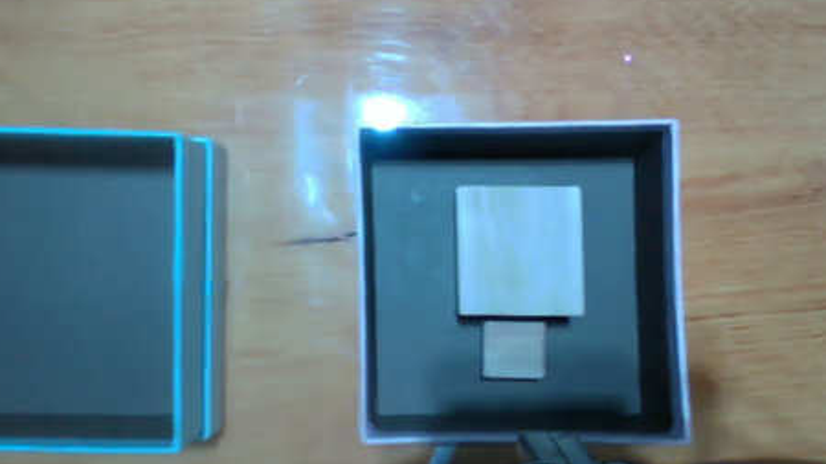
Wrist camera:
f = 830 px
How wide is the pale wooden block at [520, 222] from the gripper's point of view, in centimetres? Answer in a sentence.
A grasp on the pale wooden block at [520, 222] requires a jaw opening of about 5.6 centimetres.
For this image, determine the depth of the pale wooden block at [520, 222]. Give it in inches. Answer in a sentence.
From where the picture was taken, the pale wooden block at [520, 222] is about 15.0 inches away.
